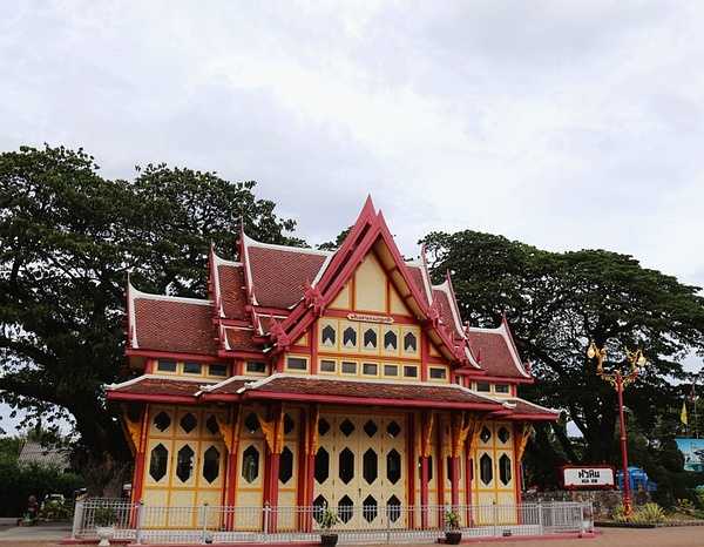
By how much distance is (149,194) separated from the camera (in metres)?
30.8

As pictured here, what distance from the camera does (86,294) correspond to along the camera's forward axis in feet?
88.9

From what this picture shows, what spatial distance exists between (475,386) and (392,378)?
4.81 metres

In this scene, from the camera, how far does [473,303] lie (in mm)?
36969

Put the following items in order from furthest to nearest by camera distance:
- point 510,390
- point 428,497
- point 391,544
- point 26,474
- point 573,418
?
1. point 573,418
2. point 26,474
3. point 510,390
4. point 428,497
5. point 391,544

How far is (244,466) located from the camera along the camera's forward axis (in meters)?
19.1

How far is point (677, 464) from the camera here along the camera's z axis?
1363 inches

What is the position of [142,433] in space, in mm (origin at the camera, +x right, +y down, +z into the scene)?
(-5766, 4409, 18656)

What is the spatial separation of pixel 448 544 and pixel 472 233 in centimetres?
2490

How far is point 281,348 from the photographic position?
19.3 meters

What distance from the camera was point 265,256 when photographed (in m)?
23.5

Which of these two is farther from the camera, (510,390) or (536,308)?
(536,308)

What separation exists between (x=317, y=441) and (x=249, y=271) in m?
6.26

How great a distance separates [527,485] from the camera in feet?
126

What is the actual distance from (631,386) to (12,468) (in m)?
31.6

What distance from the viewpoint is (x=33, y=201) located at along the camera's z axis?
26.3m

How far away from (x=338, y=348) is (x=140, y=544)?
25.4ft

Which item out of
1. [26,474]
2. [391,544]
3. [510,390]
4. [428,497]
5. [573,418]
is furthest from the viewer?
[573,418]

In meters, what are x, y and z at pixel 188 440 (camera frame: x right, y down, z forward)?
(-4.65, 4.75, 19.25)

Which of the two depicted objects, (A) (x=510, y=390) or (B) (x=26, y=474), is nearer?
(A) (x=510, y=390)

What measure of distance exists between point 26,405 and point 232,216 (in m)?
12.1

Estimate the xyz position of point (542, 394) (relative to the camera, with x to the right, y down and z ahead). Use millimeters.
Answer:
(10270, 6541, 36500)

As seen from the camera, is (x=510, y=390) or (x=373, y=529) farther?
(x=510, y=390)
